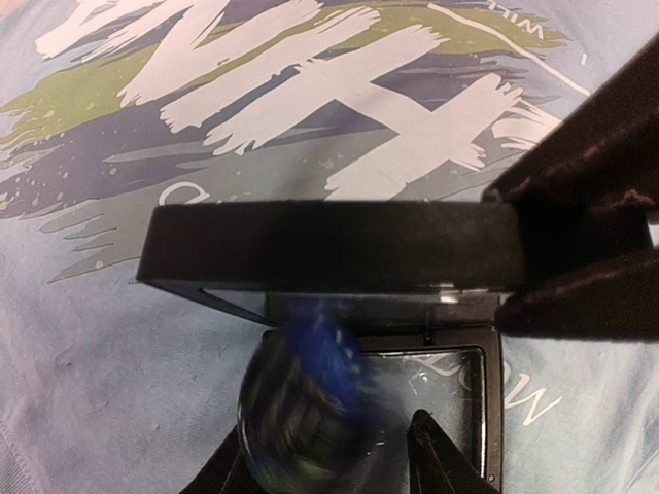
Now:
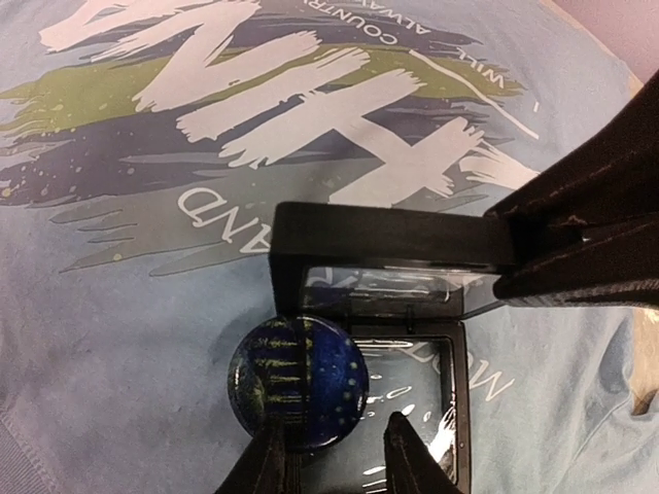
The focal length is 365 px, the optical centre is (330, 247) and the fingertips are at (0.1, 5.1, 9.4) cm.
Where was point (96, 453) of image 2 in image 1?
[81, 466]
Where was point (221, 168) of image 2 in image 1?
[206, 157]
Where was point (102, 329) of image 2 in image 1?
[83, 342]
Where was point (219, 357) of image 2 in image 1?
[200, 373]
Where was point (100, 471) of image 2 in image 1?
[83, 484]
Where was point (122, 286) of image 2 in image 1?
[102, 296]
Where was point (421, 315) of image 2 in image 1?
[443, 320]
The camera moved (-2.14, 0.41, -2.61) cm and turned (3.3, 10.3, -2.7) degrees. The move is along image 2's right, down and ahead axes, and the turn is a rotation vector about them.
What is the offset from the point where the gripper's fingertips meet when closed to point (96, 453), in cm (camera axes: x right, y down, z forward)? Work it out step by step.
Same point in image 1: (81, 466)
Lens distortion: too large to triangulate
Depth: about 9.1 cm
Right of the camera: about -7.9 cm
Down from the camera: about 6.9 cm
From the fingertips = (right, down, depth) - fingertips = (-7.9, 6.9, 9.1) - (0.1, 5.1, 9.4) = (-8.0, 1.8, -0.3) cm
Between the fingers? no
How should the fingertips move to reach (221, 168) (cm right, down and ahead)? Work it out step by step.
Same point in image 1: (206, 157)
Lens distortion: small
Without the rotation = (206, 157) rotated by (-3.3, -10.3, 2.7) degrees = (134, 165)
Shift in x = 134 - 221 = -87 px
Pixels from centre = 134 - 330 = -196 px
Depth = (focal length * move right - pixels from centre * move ahead) / shift = (365 * (-2.14) - (-196) * (-2.61)) / (-87) = (-781.1 - 511.56) / (-87) = -1292.66 / (-87) = 14.9 cm
Right of the camera: about -4.6 cm
Down from the camera: about -3.4 cm
From the fingertips = (right, down, depth) - fingertips = (-4.6, -3.4, 14.9) - (0.1, 5.1, 9.4) = (-4.7, -8.5, 5.5) cm
Between the fingers? no
